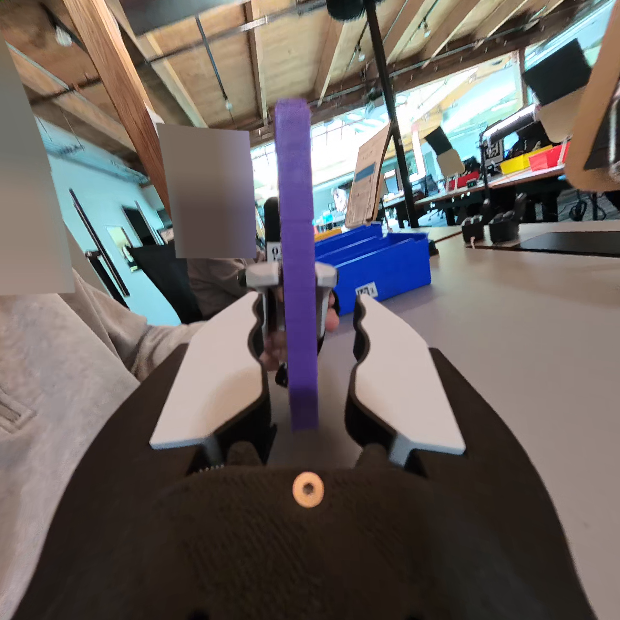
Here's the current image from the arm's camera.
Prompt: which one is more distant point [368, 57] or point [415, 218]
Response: point [368, 57]

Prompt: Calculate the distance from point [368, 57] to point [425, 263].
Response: 651.0 cm

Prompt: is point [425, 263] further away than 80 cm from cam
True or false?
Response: false

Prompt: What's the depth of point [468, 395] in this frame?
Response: 7.6 cm

